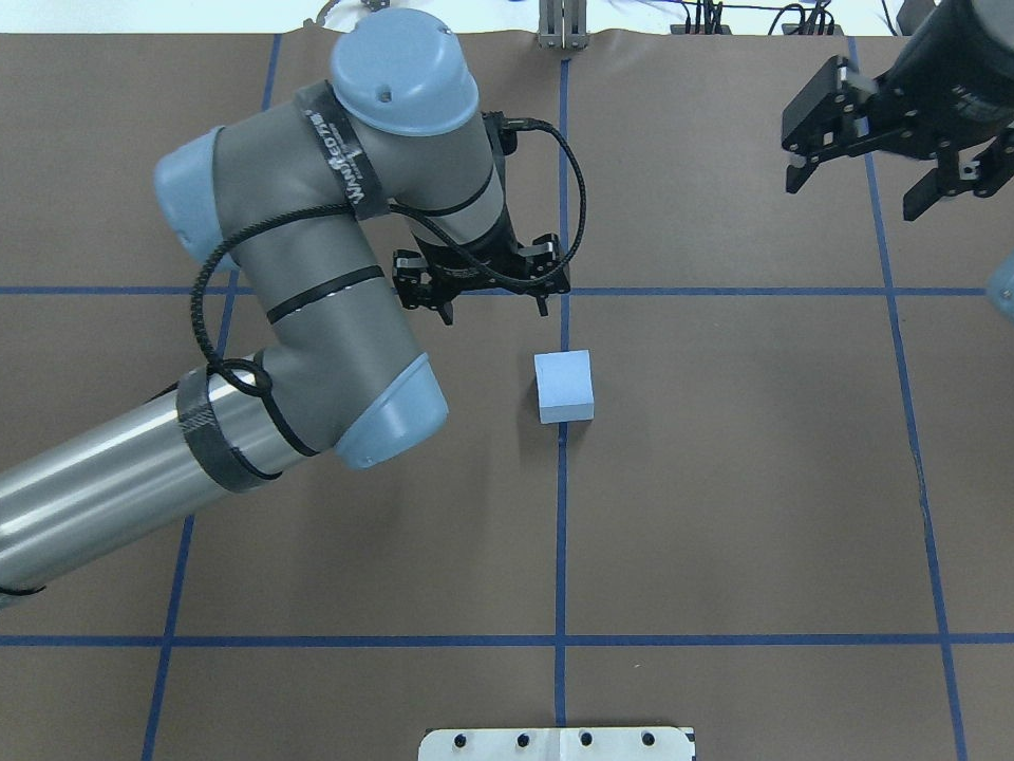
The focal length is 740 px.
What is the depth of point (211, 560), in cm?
78.4
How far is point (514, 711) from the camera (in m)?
0.734
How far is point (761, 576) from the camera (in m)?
0.786
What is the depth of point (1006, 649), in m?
0.762
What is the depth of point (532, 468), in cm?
82.0
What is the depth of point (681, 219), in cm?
93.6
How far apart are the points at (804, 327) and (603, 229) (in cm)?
27.5
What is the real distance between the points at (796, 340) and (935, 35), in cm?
52.0
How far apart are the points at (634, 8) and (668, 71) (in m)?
0.250
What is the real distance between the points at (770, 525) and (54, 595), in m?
0.755
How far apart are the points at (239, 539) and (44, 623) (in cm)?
20.3
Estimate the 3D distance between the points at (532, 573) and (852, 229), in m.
0.579
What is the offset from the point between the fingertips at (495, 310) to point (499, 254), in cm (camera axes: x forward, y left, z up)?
-14.0, -1.9, 3.0
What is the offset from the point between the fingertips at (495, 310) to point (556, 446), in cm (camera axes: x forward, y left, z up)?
11.3, -5.4, -14.2
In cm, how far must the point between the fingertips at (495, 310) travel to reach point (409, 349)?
26.3
